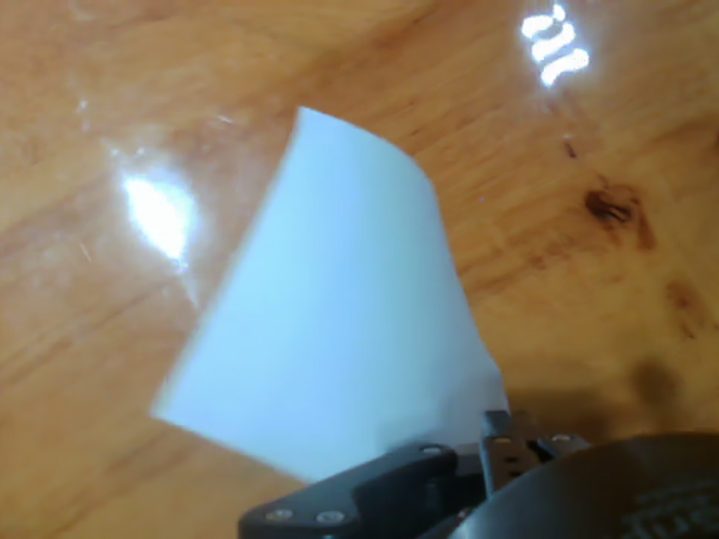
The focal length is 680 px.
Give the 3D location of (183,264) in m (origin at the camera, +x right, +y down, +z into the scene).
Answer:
(-0.108, -0.003, 0.424)

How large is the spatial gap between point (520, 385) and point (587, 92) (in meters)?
0.20

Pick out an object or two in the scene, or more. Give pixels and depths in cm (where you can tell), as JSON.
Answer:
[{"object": "sheet", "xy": [337, 300]}, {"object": "reddish-brown table", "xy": [682, 195], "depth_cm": 45.9}]

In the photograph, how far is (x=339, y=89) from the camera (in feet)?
1.44

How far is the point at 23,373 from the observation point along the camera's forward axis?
0.41 m

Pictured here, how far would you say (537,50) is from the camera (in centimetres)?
45.3

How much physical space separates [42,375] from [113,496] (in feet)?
0.27

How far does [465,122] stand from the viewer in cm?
44.6

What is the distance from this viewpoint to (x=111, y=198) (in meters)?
0.42

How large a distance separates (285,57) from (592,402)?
302 millimetres

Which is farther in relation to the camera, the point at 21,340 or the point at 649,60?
the point at 649,60

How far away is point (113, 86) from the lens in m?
0.42

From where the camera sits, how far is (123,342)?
418mm

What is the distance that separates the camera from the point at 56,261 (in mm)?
417

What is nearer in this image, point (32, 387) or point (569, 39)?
point (32, 387)

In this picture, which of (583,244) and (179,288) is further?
(583,244)

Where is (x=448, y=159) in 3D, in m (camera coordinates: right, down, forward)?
(0.059, -0.073, 0.444)

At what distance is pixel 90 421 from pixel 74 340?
0.05 m
